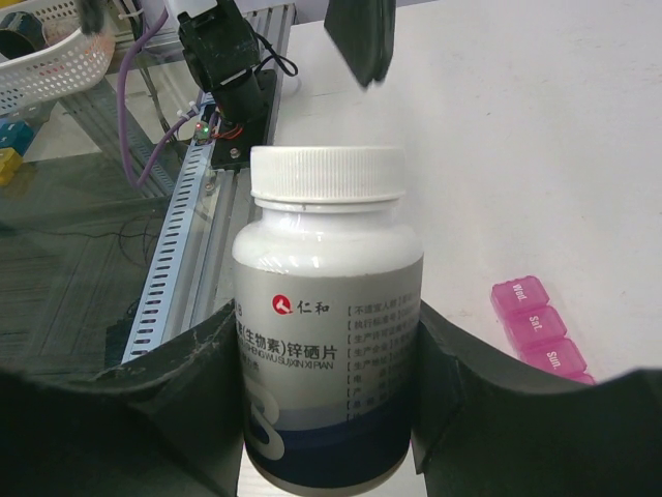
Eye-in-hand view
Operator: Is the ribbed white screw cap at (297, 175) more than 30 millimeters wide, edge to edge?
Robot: No.
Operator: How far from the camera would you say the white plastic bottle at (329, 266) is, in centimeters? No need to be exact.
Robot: It's 9 centimeters away.
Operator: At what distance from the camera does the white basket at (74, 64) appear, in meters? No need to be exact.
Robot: Roughly 0.66 meters from the viewpoint.
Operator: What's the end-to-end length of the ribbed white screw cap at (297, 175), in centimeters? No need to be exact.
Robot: I make the ribbed white screw cap at (297, 175) about 4 centimeters.
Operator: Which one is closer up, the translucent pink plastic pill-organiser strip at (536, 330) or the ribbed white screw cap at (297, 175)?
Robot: The ribbed white screw cap is nearer the lens.
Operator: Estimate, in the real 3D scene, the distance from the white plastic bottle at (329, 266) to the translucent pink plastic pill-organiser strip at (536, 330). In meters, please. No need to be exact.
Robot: Roughly 0.28 meters.
